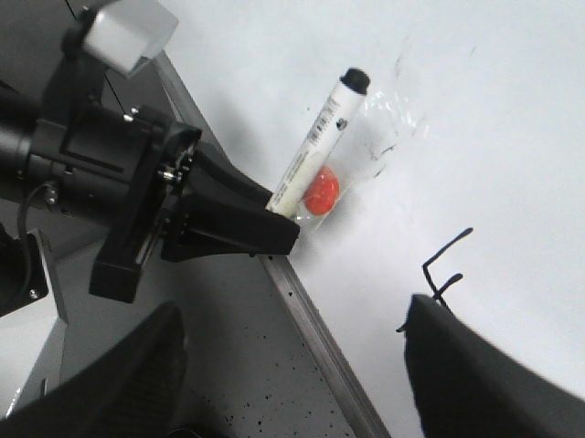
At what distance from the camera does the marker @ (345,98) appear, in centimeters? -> 22.0cm
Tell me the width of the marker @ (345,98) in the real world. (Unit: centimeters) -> 1.5cm
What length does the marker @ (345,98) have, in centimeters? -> 8.9cm
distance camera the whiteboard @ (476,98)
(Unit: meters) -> 0.239m
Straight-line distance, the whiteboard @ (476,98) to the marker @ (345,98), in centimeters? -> 7.4cm
